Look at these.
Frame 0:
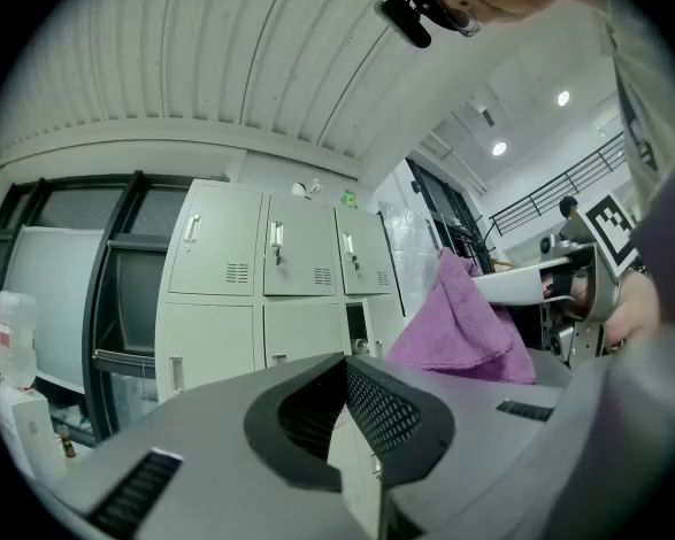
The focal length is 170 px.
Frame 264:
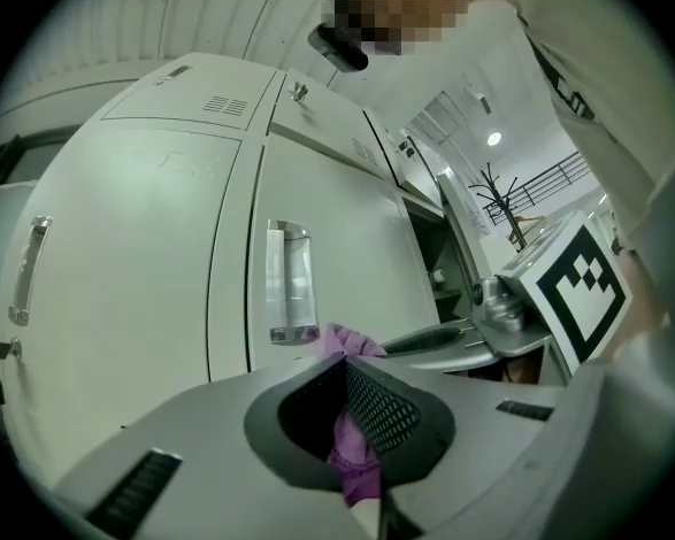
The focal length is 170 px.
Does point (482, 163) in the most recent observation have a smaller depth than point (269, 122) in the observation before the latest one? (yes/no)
No.

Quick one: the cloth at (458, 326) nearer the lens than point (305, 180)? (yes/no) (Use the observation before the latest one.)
Yes.

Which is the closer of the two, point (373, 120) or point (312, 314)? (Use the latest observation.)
point (312, 314)

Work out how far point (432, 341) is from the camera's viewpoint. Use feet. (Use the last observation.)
0.4

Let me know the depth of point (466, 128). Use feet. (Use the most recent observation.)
9.7

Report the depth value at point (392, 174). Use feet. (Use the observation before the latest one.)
7.1

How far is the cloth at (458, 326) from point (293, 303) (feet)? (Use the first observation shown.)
1.6

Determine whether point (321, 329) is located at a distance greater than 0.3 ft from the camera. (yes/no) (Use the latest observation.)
Yes.

